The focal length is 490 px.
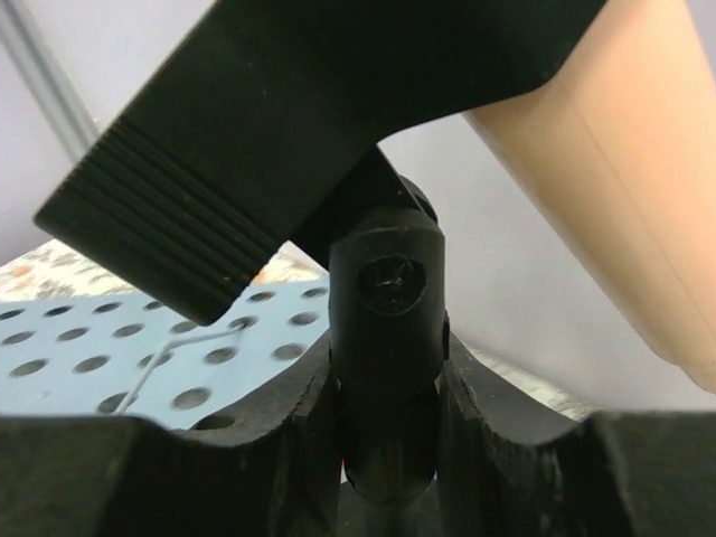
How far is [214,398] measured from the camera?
32.7 centimetres

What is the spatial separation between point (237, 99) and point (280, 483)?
5.0 centimetres

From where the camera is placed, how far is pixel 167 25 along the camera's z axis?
1.146ft

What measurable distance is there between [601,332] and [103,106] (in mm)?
503

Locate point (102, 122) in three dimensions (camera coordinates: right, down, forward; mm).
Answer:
(-270, -155, 532)

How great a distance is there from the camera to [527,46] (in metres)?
0.062

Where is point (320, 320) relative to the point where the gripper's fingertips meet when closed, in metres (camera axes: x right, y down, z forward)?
(-0.035, 0.017, 0.194)

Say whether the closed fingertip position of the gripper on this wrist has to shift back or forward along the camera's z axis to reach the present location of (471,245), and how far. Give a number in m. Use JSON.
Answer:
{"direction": "forward", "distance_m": 0.131}

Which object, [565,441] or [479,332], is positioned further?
[479,332]

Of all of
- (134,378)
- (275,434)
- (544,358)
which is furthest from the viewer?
(134,378)

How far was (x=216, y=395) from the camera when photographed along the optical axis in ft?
1.078

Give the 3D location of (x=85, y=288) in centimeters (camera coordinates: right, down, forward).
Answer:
(-24.3, 1.8, 44.9)

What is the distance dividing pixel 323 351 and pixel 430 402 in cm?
2.8

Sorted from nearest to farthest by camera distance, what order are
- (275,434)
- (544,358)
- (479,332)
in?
1. (275,434)
2. (544,358)
3. (479,332)

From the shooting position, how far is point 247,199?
75 mm

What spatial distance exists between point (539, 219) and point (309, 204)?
0.190 meters

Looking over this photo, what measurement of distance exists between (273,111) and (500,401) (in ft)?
0.198

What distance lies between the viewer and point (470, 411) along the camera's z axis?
7.8 centimetres

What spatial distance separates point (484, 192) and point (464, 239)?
0.037 meters

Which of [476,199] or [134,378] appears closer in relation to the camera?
[476,199]

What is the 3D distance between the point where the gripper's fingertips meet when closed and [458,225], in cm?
14.4

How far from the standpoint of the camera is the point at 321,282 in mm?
395

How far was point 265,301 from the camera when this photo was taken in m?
0.388

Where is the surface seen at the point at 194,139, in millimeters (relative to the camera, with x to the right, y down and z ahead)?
(-23, -18, 70)

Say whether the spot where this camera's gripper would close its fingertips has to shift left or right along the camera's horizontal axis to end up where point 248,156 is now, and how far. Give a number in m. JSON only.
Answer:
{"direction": "left", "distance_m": 0.026}

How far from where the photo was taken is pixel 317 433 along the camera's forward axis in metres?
0.079

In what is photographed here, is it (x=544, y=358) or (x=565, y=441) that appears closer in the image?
(x=565, y=441)
